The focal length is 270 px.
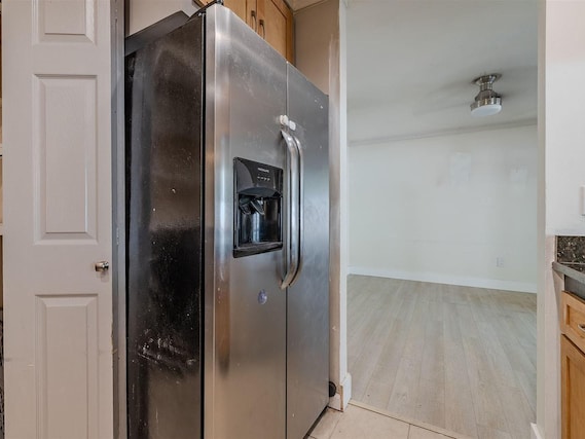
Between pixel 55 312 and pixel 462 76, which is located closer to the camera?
pixel 55 312

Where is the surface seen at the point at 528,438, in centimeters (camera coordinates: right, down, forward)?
(122, 113, 142)

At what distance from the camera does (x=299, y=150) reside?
1.18 meters

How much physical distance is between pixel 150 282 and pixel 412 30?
7.97ft

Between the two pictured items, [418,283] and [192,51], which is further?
[418,283]

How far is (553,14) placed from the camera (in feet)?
3.71

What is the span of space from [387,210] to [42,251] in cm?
476

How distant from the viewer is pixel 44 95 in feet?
3.28

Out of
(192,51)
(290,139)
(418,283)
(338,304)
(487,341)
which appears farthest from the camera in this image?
(418,283)

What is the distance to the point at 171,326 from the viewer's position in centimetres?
94

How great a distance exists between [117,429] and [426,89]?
369 centimetres

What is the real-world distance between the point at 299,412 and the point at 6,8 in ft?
6.62

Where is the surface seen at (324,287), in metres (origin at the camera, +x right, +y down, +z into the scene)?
(0.17, 0.37, 1.49)

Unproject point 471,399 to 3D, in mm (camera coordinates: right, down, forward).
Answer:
(1131, 1139, 1728)

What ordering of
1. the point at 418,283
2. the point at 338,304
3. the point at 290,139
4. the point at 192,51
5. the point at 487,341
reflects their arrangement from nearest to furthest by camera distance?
1. the point at 192,51
2. the point at 290,139
3. the point at 338,304
4. the point at 487,341
5. the point at 418,283

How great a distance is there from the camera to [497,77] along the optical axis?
2722 millimetres

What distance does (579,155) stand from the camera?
112 centimetres

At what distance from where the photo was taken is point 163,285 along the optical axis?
96cm

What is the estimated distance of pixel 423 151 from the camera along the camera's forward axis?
4.60m

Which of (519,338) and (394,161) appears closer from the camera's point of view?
(519,338)

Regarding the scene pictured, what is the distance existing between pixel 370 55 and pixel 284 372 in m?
2.53

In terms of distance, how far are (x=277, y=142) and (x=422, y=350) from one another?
7.26 ft

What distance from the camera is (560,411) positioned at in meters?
1.10
